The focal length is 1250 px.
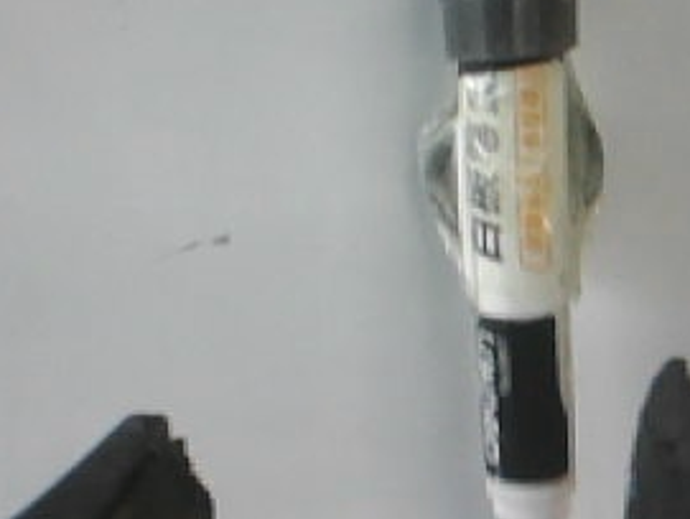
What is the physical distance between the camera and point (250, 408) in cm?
22.8

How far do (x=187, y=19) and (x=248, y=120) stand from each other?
2.0 centimetres

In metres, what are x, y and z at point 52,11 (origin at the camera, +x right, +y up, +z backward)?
(-0.048, 0.041, -0.209)

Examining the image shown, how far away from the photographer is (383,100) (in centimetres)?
21.1

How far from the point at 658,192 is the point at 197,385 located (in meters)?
0.089

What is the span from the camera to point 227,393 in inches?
8.97

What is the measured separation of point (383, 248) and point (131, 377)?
51mm

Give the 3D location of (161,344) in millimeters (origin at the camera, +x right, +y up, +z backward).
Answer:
(-33, -15, -226)

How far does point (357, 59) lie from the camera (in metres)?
0.209

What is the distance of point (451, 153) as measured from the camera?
0.206 metres

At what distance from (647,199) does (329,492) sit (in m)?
0.079

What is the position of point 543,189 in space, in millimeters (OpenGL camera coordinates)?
(30, 11, -187)

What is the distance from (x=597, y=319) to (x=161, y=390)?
0.260 feet

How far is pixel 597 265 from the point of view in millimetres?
218

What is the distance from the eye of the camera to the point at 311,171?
21.5cm

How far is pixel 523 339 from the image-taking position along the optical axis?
0.193 m

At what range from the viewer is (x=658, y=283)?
0.716 feet
